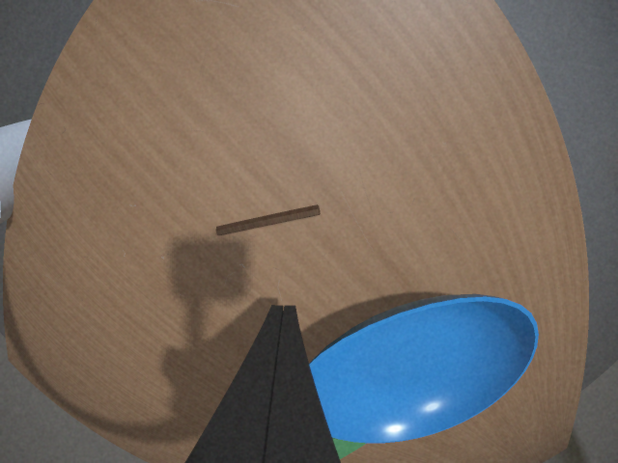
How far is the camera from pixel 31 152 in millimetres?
133

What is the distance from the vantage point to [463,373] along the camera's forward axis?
0.202 meters

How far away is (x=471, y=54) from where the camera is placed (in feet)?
0.352

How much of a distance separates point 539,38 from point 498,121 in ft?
4.152

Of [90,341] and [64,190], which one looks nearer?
[64,190]

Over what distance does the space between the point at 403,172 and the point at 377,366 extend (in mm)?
151

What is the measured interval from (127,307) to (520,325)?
0.297 metres

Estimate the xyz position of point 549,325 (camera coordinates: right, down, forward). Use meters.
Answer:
(0.234, 0.091, 0.192)

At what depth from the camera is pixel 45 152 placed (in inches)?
5.28

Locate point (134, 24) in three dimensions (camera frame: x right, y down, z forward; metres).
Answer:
(-0.095, -0.113, 0.103)

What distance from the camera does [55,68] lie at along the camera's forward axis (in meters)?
0.108

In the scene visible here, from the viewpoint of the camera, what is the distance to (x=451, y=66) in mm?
111

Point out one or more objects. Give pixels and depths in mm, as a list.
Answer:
- bowl [423,367]: 203 mm

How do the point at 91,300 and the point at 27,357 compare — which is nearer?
the point at 91,300

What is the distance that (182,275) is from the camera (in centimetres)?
17.3

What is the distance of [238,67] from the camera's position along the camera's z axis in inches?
4.61

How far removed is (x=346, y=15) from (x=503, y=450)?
770mm

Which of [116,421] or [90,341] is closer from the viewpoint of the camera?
[90,341]
